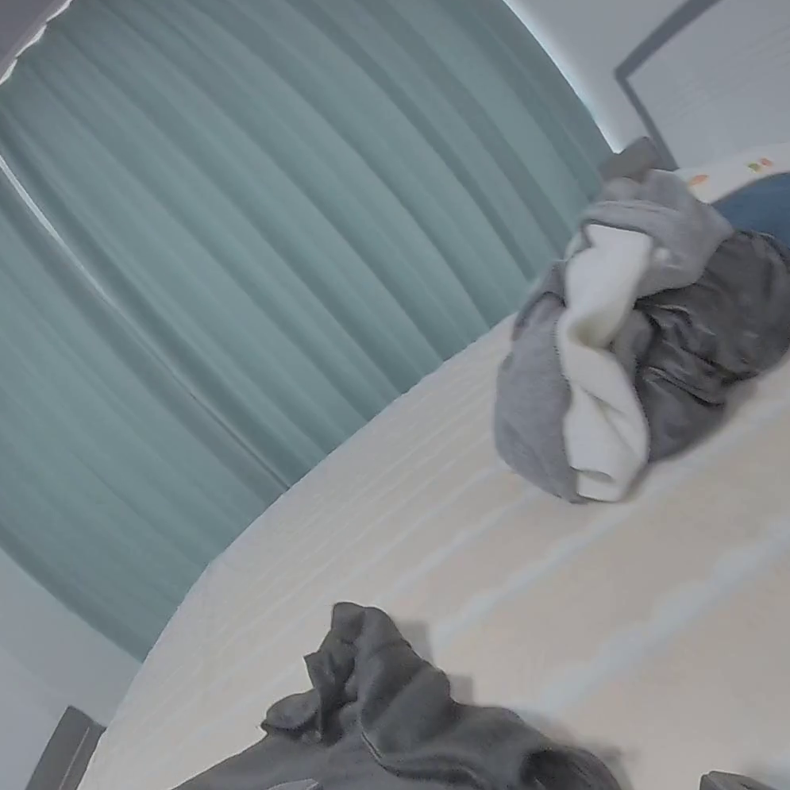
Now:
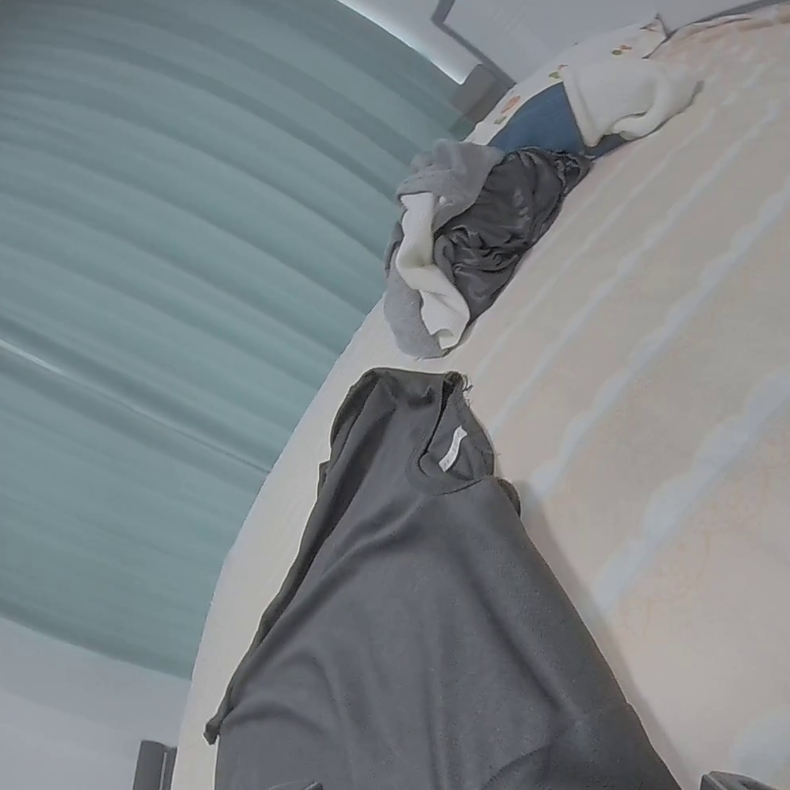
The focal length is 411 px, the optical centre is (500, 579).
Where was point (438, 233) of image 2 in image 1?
[638, 305]
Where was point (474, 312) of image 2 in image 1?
[653, 456]
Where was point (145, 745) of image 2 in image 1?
[71, 712]
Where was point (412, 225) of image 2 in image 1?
[599, 276]
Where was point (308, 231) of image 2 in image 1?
[413, 253]
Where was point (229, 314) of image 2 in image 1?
[303, 309]
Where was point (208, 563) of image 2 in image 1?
[196, 555]
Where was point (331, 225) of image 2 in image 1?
[439, 256]
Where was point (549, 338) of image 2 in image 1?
out of view
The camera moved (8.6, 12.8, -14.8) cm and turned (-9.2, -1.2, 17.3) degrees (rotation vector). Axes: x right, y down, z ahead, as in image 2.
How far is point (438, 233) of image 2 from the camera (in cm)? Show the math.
Match in image 1: (638, 305)
Lens distortion: too large to triangulate
Depth by eye ≈ 32.1 cm
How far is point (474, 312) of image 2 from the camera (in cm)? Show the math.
Match in image 1: (653, 456)
Lens distortion: too large to triangulate
Depth by eye ≈ 35.6 cm
